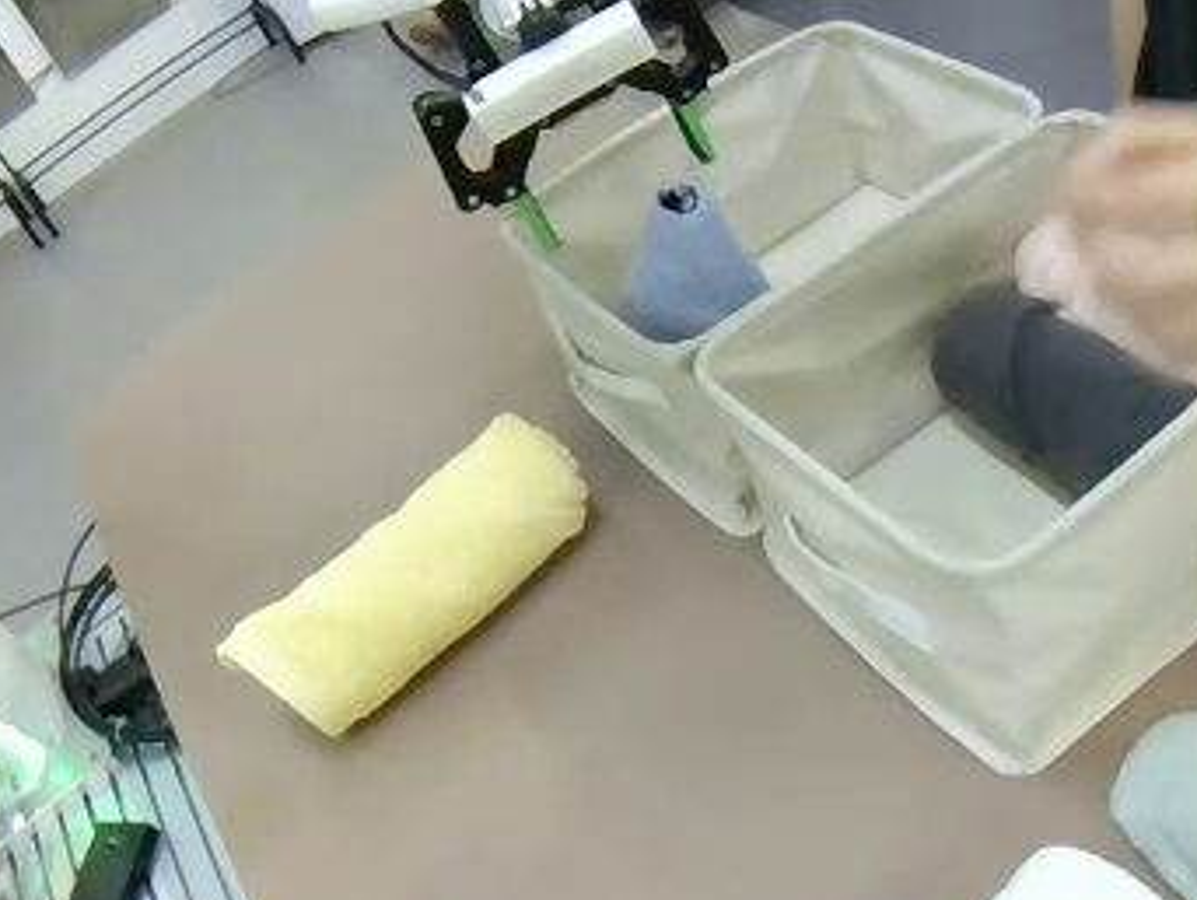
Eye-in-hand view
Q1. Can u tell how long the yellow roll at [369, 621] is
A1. 21.7cm

